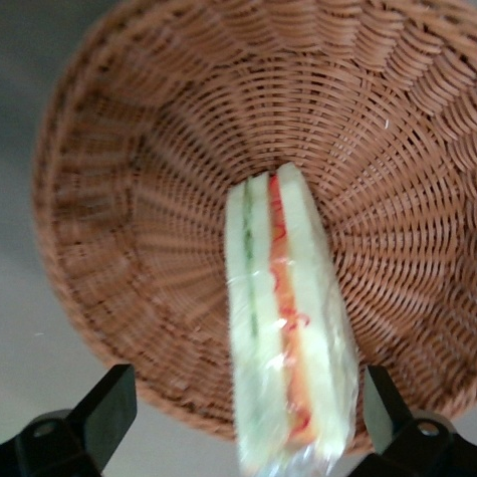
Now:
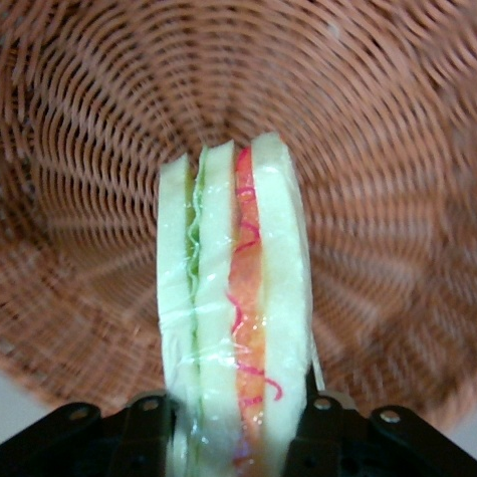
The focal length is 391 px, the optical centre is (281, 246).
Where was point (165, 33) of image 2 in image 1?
[256, 111]
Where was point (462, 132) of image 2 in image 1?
[472, 204]
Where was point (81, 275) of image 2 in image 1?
[157, 282]
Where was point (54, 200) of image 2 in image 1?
[147, 222]
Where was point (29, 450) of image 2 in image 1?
on the gripper
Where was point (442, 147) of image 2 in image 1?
[456, 212]
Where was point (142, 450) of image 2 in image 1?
on the gripper
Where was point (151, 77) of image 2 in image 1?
[239, 140]
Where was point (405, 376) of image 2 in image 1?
[412, 382]
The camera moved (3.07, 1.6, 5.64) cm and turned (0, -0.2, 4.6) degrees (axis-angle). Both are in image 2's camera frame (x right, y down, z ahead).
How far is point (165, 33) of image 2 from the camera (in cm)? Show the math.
Match in image 1: (256, 111)
Lens distortion: small
Without the rotation = (256, 111) rotated by (0, 0.2, -4.6) degrees = (247, 113)
Disparity in x = 247 - 165 = 82 px
Pixels from centre = 247 - 281 = -34 px
Depth = (focal length · move right - pixels from centre · move ahead) / disparity = (391 · 3.07 - (-34) · 5.64) / 82 = (1200.37 - (-191.76)) / 82 = 1392.13 / 82 = 17.0 cm
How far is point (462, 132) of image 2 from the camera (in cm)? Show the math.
Match in image 1: (472, 204)
Lens distortion: small
Without the rotation = (472, 204) rotated by (0, 0.2, -4.6) degrees = (470, 189)
Disparity in y = 189 - 132 = 57 px
Pixels from centre = 189 - 246 = -57 px
Depth = (focal length · move down - pixels from centre · move ahead) / disparity = (391 · 1.6 - (-57) · 5.64) / 57 = (625.6 - (-321.48)) / 57 = 947.08 / 57 = 16.6 cm
